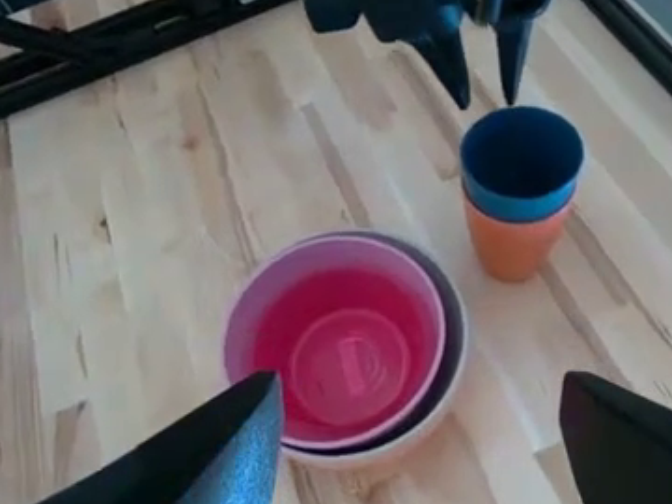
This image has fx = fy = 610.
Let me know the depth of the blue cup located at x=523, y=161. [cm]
43.1 centimeters
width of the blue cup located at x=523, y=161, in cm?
7.7 centimeters
